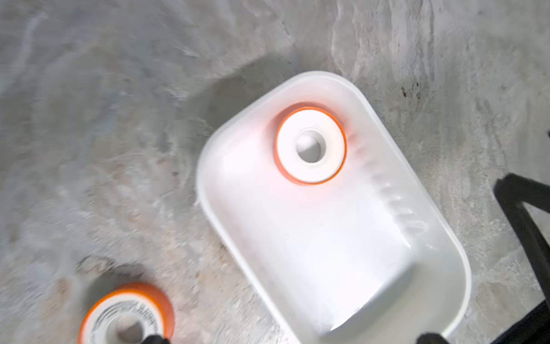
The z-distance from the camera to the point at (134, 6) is 33.0 centimetres.
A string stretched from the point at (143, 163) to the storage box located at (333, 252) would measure 21.0 centimetres.
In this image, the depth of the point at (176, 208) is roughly 31.0 centimetres.
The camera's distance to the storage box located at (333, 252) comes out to 31.1 centimetres.
